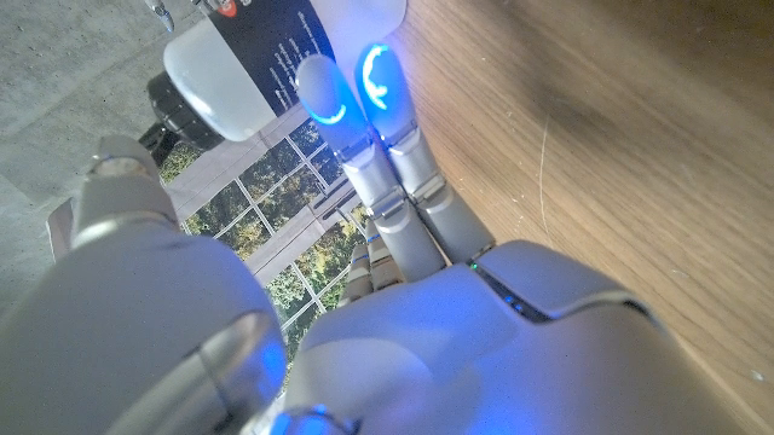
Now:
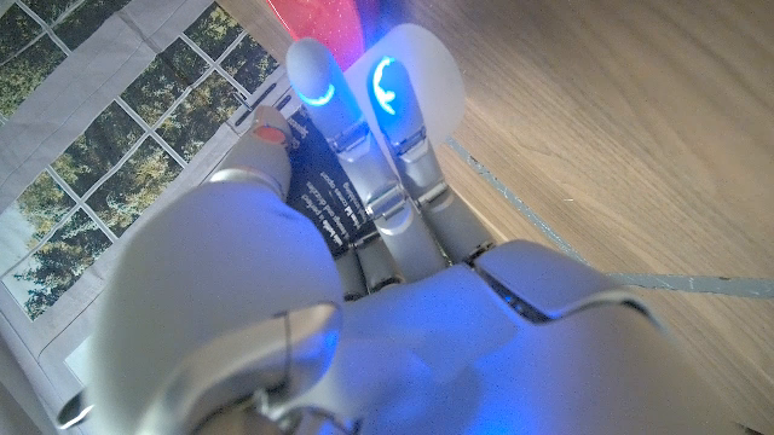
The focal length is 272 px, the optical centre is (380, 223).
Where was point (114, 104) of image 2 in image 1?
[233, 182]
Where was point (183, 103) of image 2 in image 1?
[279, 186]
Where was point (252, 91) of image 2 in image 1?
[330, 183]
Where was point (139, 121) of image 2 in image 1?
[248, 196]
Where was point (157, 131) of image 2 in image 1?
[258, 205]
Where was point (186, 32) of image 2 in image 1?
[290, 134]
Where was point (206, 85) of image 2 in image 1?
[297, 175]
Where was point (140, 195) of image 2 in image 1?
[239, 252]
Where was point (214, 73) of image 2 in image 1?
[305, 166]
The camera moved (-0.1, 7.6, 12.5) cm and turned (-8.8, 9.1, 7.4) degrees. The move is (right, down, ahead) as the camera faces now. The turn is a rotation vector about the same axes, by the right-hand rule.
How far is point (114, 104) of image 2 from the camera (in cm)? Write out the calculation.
Same point in image 1: (233, 182)
Lens distortion: small, but non-square pixels can throw off triangulation
Depth by eye ≈ 60.7 cm
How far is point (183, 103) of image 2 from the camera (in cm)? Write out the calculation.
Same point in image 1: (279, 186)
Lens distortion: small, but non-square pixels can throw off triangulation
Depth by eye ≈ 60.6 cm
